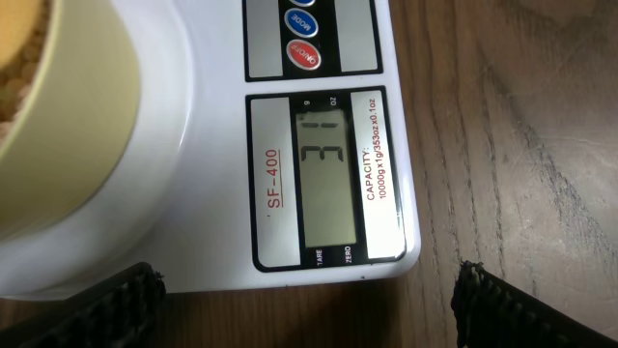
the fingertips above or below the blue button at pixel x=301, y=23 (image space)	Below
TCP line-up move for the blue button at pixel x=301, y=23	Left by 0.3 cm, up by 7.1 cm
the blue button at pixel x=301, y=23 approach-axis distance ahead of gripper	7.5 cm
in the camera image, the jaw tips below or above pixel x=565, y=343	Above
